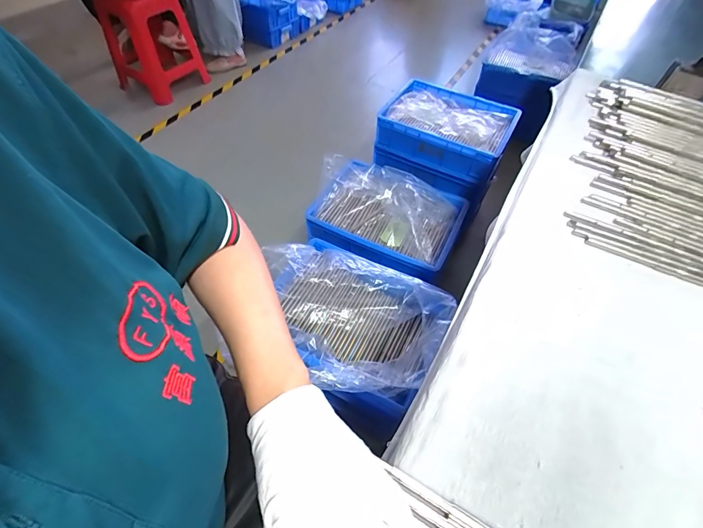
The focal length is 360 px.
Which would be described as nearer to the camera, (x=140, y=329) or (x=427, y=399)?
(x=140, y=329)

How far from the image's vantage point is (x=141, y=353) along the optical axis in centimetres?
17.6

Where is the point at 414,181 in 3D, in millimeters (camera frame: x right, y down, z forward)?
(187, -243, 1060)

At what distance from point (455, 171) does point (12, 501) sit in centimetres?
116.6

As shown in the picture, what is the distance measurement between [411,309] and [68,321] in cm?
74.5

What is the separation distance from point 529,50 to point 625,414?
5.749ft

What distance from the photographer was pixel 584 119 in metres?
0.554

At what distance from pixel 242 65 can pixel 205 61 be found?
0.680ft

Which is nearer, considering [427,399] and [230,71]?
[427,399]

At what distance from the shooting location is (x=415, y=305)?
2.765ft

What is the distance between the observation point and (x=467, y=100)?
4.015ft

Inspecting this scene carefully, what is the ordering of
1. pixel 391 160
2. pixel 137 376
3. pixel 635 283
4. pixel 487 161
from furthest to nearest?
pixel 391 160, pixel 487 161, pixel 635 283, pixel 137 376

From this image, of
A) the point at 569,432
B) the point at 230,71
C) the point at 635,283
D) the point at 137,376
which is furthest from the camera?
the point at 230,71

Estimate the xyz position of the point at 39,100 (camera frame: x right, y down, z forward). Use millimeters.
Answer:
(-155, -81, 178)

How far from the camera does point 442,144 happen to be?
1.100 metres

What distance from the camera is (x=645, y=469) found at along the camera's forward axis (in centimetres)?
27.2

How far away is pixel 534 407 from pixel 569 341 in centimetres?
7.9

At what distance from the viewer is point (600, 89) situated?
1.847ft

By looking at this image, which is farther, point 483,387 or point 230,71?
point 230,71

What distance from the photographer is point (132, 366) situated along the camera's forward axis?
0.171 metres

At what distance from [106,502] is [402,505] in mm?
174

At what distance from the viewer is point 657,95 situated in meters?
0.511

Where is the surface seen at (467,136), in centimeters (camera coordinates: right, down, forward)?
(36.3, -39.7, 111.6)
